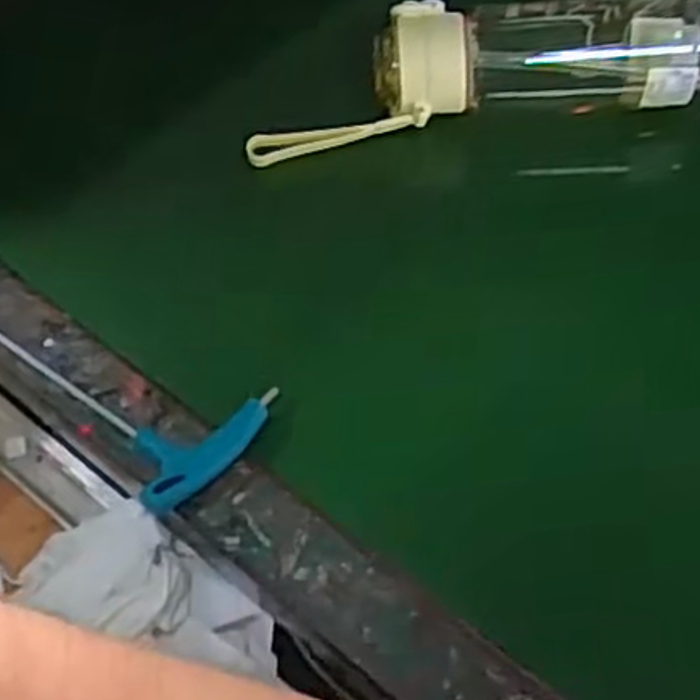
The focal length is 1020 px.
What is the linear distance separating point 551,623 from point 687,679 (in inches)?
4.46

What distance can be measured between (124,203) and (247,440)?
1.419 ft

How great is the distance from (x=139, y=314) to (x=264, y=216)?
0.153 metres

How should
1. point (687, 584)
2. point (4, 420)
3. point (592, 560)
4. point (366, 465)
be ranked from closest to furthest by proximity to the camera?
point (687, 584) → point (592, 560) → point (4, 420) → point (366, 465)

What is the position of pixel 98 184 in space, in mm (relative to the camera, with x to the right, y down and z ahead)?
(-230, -152, 932)

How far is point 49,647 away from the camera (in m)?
0.213

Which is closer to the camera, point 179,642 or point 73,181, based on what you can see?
point 179,642

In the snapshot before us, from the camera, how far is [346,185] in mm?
811

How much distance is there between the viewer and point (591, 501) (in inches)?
24.01

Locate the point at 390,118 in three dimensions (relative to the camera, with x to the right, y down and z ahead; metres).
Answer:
(0.027, -0.157, 0.684)

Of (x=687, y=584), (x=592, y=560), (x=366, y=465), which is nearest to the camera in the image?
(x=687, y=584)

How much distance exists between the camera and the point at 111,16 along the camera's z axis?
3.052ft

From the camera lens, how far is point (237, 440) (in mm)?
554

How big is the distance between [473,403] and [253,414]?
208 mm

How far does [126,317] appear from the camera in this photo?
3.039 ft

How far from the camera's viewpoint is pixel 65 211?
3.060ft

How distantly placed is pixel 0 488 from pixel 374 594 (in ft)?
0.930

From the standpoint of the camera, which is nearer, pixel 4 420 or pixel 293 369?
pixel 4 420

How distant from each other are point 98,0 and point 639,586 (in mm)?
699

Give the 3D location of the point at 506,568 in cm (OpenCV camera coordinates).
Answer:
(10.2, 14.2, 66.7)

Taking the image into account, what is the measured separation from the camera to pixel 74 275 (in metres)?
0.936

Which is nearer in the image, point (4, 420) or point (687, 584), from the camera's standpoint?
point (687, 584)

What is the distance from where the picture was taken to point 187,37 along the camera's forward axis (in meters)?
0.954
